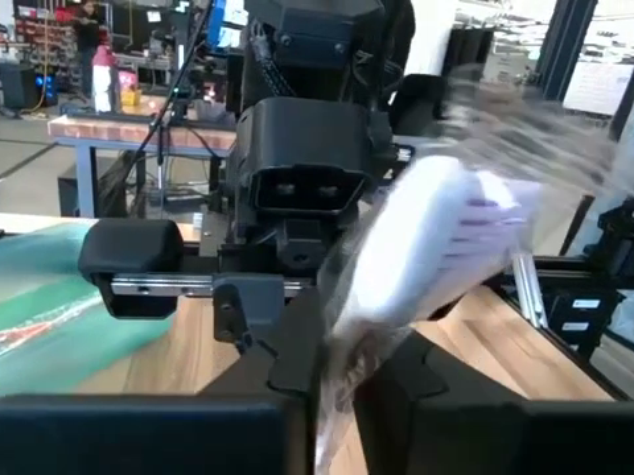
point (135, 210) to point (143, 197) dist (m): 0.09
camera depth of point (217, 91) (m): 1.79
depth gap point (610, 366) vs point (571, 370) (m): 1.53
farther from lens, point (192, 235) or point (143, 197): point (143, 197)
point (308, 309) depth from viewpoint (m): 0.09
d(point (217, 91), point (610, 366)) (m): 2.15
